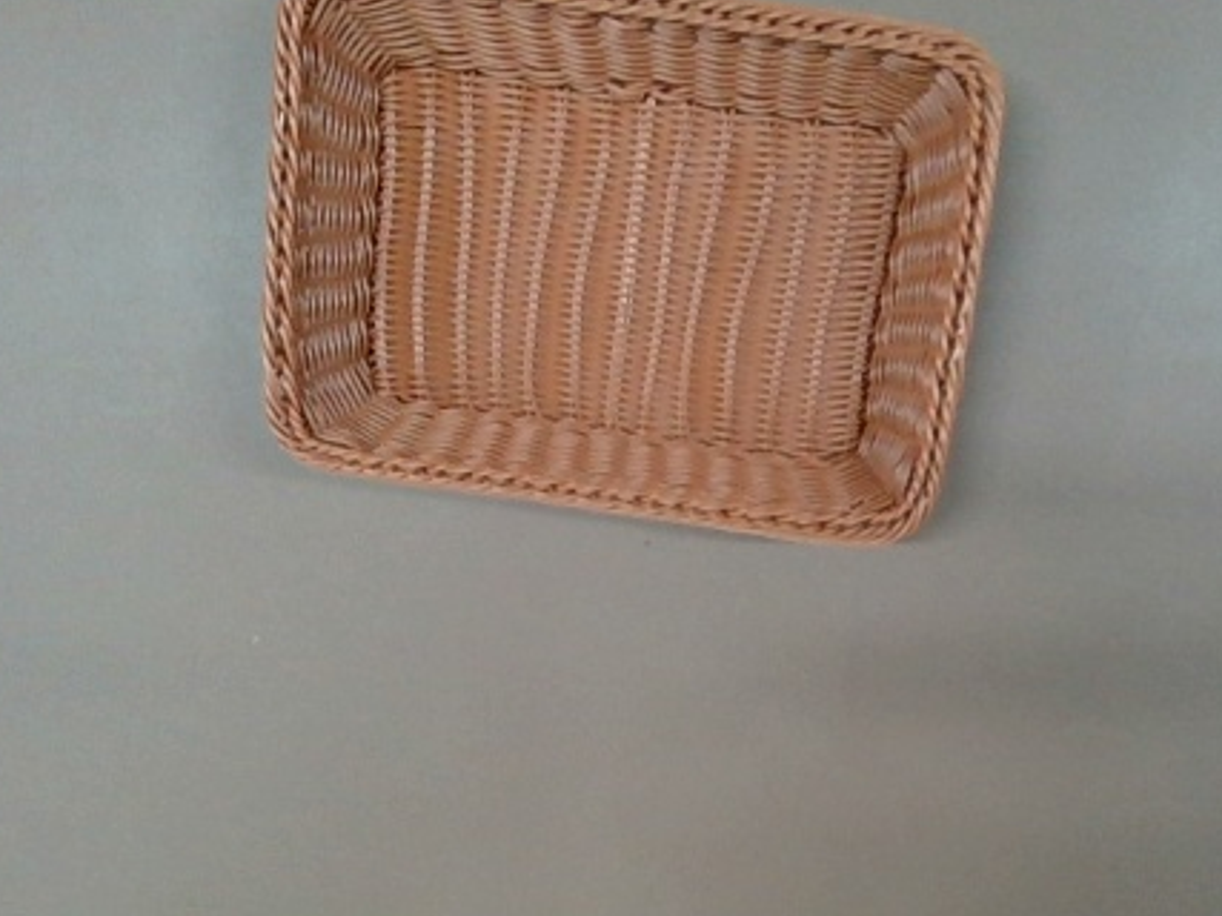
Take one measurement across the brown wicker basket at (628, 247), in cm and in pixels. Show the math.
Real size: about 34.4 cm
Edges: (271, 195), (970, 297)
Size in pixels = sqrt((970 - 271)^2 + (297 - 195)^2) = 706 px
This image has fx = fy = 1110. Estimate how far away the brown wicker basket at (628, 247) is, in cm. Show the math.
Distance from the camera = focal length * real size / size in pixels = 1110 * 34.4 / 706 = 54.1 cm
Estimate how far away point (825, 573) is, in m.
0.633
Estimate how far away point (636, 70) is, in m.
0.556
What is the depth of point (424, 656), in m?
0.649
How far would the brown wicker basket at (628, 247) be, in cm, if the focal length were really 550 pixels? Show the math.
Distance from the camera = focal length * real size / size in pixels = 550 * 34.4 / 706 = 26.8 cm
